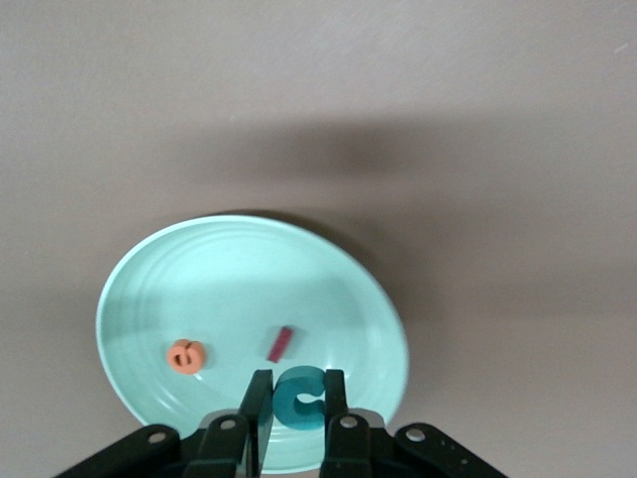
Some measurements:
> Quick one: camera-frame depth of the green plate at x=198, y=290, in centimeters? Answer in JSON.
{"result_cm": 25.4}
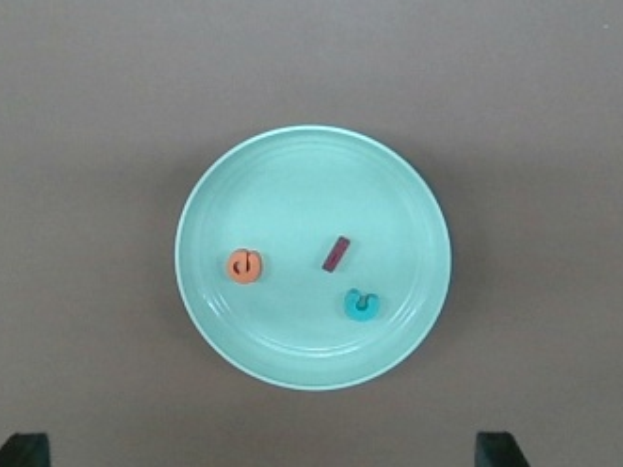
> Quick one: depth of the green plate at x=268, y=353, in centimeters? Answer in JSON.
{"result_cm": 56.0}
